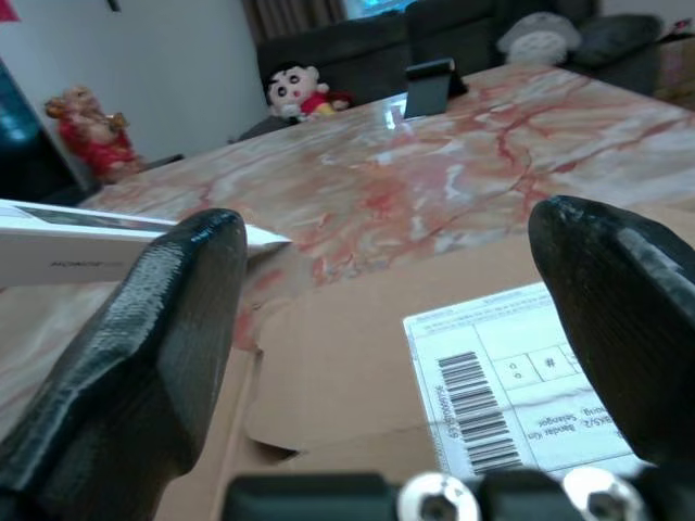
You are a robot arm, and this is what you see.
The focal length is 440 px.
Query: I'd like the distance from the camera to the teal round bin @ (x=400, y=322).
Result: I can't spot any teal round bin.
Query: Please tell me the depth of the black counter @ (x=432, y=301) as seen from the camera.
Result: I don't see the black counter anywhere in the frame.
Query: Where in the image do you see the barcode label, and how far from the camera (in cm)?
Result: (x=510, y=380), 16.5 cm
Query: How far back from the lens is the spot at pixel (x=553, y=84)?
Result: 58.3 cm.
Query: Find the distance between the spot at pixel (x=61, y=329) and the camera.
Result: 36.3 cm.
